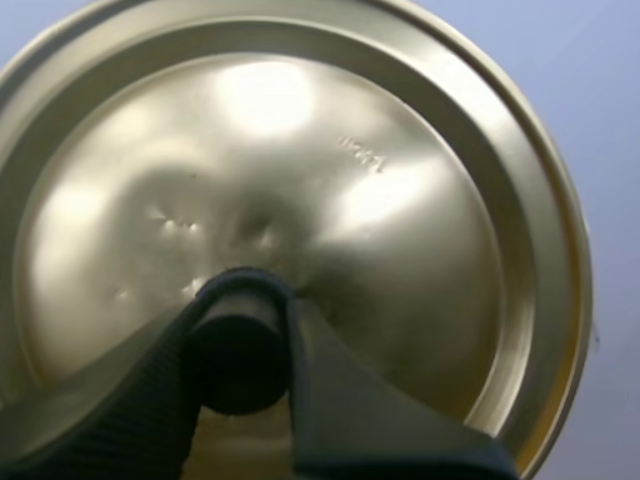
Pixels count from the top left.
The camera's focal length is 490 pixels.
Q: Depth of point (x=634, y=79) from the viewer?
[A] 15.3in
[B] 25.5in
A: A
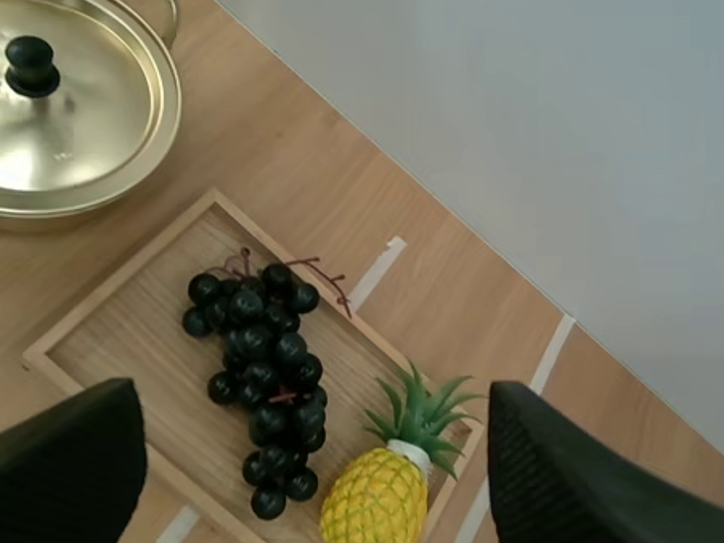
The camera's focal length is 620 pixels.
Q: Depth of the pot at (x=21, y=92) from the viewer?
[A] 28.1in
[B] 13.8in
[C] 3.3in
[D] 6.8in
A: B
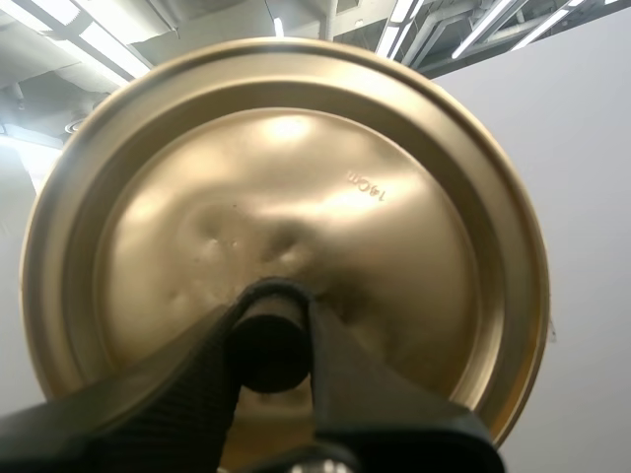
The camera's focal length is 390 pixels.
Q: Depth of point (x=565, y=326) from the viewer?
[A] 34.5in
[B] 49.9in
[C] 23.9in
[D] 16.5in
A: D
